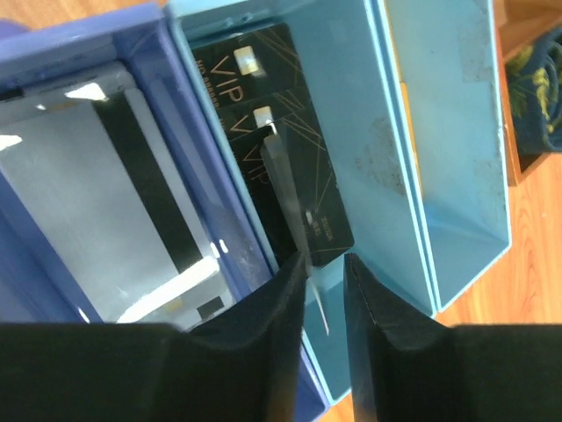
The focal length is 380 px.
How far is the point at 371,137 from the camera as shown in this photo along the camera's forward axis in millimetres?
171

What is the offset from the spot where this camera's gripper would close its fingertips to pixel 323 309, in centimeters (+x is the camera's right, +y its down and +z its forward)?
(0.8, 3.6, 6.5)

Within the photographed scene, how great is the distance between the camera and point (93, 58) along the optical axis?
0.451ft

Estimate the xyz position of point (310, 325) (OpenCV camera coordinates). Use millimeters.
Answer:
(16, 62, 204)

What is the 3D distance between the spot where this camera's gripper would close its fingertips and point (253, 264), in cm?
2.7

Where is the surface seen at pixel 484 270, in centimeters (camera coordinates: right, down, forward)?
(11.7, 3.4, 20.6)

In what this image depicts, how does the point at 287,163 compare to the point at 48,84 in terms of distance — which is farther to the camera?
the point at 287,163

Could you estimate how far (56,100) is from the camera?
15.0 cm

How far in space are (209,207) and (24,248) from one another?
2.94 inches

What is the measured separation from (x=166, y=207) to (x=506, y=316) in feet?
1.183

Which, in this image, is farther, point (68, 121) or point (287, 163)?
point (287, 163)

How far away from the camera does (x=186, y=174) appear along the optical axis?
0.176 meters

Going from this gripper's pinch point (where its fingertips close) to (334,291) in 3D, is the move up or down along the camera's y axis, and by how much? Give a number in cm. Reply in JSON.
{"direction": "down", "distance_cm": 2.8}

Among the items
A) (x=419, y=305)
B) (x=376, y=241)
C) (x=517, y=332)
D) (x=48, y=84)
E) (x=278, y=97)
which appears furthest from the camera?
(x=376, y=241)

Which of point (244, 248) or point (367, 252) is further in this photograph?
point (367, 252)

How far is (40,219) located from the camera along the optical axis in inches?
6.16

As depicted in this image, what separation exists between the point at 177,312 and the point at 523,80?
24.0cm

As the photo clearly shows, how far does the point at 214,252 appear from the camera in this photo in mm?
192

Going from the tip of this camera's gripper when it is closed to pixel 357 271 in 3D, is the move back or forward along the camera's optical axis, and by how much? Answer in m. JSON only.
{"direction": "back", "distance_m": 0.025}

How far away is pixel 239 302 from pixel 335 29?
0.120 meters

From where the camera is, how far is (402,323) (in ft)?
0.257

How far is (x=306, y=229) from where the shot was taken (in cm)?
20.6

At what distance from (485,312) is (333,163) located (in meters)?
0.251

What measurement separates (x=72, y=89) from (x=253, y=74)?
0.237 feet

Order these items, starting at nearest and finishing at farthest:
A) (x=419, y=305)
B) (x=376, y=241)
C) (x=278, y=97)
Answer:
(x=419, y=305) < (x=278, y=97) < (x=376, y=241)

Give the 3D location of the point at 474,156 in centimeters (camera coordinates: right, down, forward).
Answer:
(11.5, -3.2, 21.3)

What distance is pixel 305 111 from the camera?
0.193 metres
